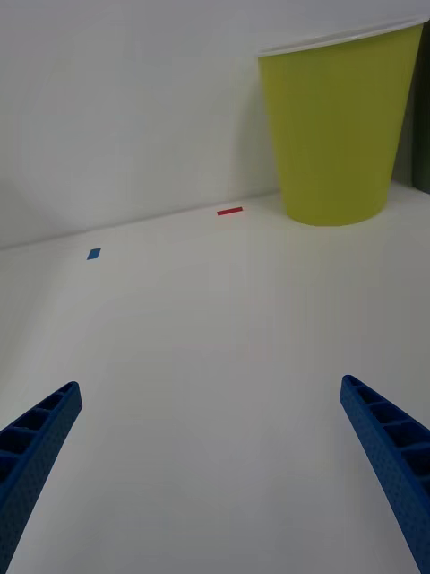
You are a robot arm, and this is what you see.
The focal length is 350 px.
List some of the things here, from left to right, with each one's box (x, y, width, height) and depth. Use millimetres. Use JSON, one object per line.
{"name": "blue tape piece", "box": [87, 248, 14, 12], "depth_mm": 599}
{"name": "yellow-green paper cup", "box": [259, 18, 168, 208], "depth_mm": 415}

